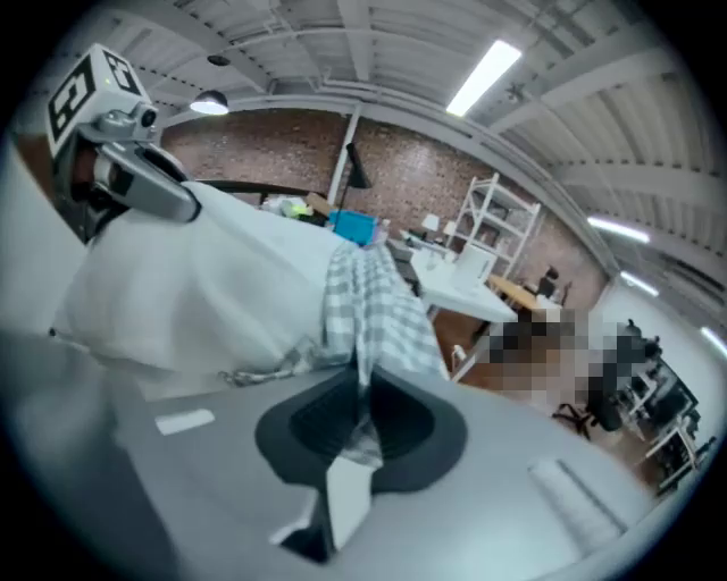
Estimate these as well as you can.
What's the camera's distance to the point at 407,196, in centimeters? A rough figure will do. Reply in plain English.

Along the camera's viewing axis, the point at 407,196 is 260 cm out.

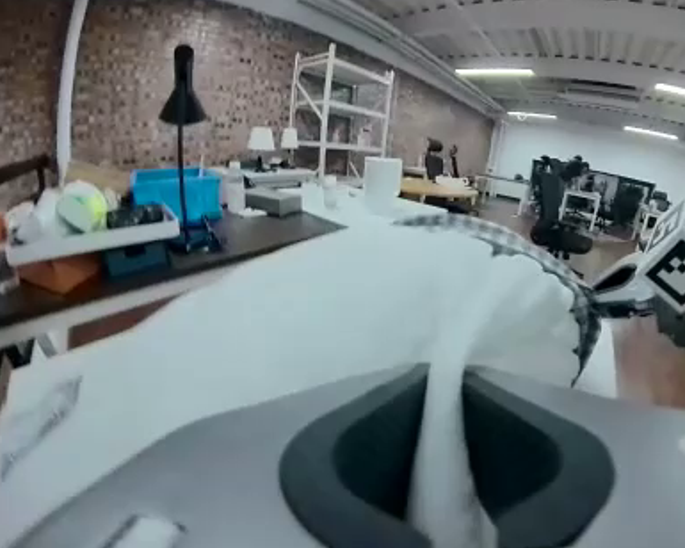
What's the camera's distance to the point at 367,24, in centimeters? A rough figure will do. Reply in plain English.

Along the camera's viewing axis, the point at 367,24 is 244 cm out.

